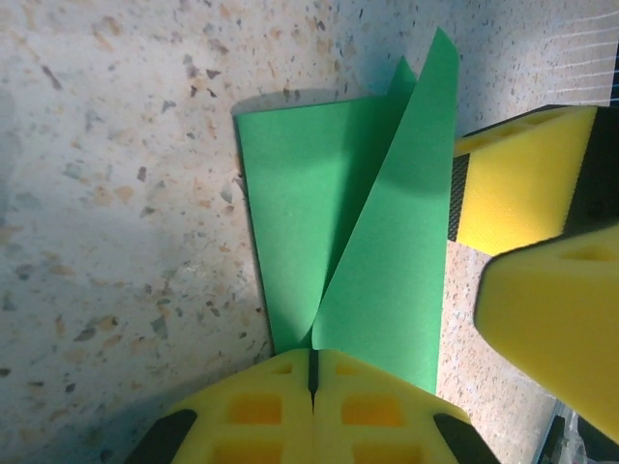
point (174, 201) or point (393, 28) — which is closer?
point (174, 201)

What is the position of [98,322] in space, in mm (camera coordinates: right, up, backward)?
(-34, -15, -60)

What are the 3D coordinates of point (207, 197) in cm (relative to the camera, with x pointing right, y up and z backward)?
(-1.9, 0.6, -7.1)

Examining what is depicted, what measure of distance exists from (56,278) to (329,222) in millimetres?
55

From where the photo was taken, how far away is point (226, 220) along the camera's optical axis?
0.247 ft

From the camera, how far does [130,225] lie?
2.42 inches

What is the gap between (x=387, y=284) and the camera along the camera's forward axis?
0.098 metres

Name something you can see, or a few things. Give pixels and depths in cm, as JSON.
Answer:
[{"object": "paper plane", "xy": [301, 214], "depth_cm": 8.4}]

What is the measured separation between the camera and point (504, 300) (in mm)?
60

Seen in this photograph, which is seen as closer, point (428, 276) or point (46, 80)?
point (46, 80)

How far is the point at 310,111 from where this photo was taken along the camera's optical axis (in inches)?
3.27

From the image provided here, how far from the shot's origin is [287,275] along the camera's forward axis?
85 mm

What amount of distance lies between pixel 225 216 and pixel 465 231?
0.080 meters

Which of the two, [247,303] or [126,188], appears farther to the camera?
[247,303]

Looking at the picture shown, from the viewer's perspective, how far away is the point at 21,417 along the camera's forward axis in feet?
0.177

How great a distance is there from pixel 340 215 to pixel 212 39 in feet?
0.154

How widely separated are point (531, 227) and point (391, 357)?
0.059m

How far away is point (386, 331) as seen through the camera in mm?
100
